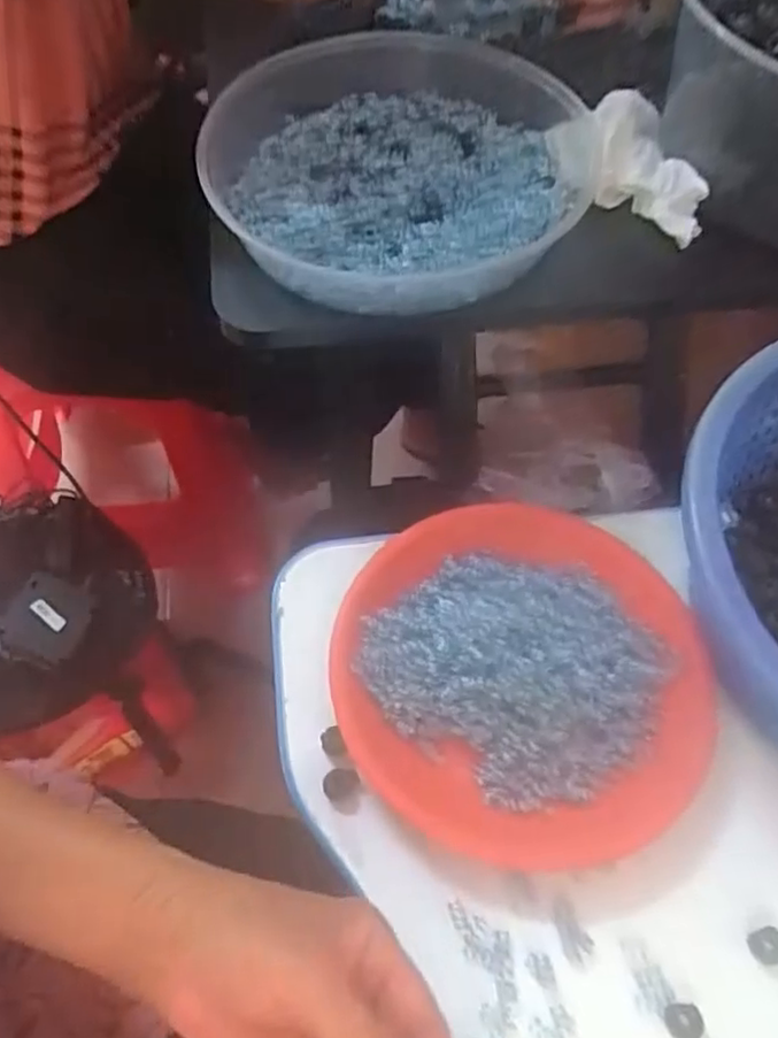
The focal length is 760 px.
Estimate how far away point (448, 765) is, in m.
0.385
